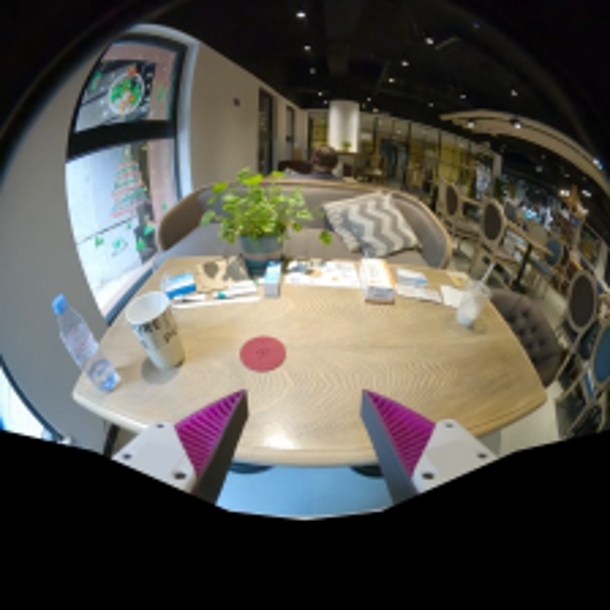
Q1. Which object, the point at (428, 265) or the point at (311, 123), has more distance to the camera?
1. the point at (311, 123)
2. the point at (428, 265)
A1. 1. the point at (311, 123)

Q2. Distance of the point at (227, 132) from the lens?
1. 11.1 feet
2. 3.8 feet
3. 6.5 feet
A2. 3. 6.5 feet

Q3. What's farther from the viewpoint: the point at (191, 140) or the point at (396, 159)?
1. the point at (396, 159)
2. the point at (191, 140)
A3. 1. the point at (396, 159)

Q4. hey which is further back, the point at (251, 164) or the point at (303, 371)
1. the point at (303, 371)
2. the point at (251, 164)
A4. 2. the point at (251, 164)

Q5. How far do you reckon the point at (428, 265) is from the point at (191, 140)?
1. 6.6 feet
2. 10.0 feet
A5. 1. 6.6 feet

